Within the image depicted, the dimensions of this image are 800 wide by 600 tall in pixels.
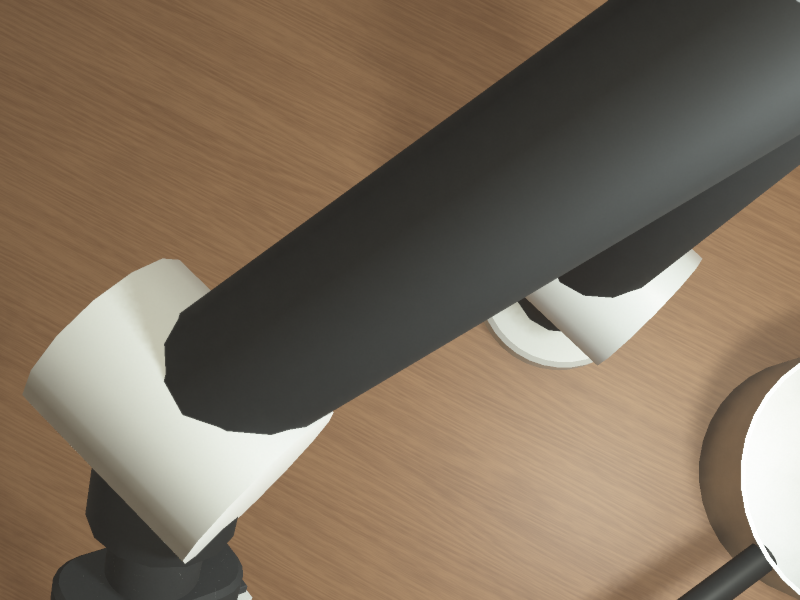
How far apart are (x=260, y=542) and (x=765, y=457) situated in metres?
0.42

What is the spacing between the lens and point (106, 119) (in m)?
0.88

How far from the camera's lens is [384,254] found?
39.7 cm

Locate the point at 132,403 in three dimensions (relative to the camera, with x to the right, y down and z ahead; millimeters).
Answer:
(-120, 47, 458)

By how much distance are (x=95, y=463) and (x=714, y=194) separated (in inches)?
12.33

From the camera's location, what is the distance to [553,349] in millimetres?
814

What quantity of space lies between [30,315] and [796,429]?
642 mm

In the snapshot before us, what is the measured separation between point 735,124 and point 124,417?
287 millimetres

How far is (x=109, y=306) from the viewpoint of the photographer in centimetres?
46.7

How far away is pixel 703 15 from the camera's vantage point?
1.081 ft

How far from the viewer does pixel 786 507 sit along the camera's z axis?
2.708 feet

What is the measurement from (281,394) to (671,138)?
0.643ft

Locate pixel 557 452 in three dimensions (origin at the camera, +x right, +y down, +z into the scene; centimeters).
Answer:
(12.9, 12.5, 83.7)

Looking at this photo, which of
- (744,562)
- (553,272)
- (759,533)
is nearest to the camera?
(553,272)

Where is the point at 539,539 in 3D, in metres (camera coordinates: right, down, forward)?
(0.113, 0.194, 0.827)

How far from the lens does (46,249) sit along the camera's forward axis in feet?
2.83

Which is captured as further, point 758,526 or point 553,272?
point 758,526

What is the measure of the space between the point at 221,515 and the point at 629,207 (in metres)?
0.23

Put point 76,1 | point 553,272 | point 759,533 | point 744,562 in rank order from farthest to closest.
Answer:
1. point 76,1
2. point 759,533
3. point 744,562
4. point 553,272

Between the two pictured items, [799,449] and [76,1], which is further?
[76,1]

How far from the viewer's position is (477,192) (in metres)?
0.38

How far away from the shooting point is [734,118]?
33.8 centimetres

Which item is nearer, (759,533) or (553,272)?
(553,272)
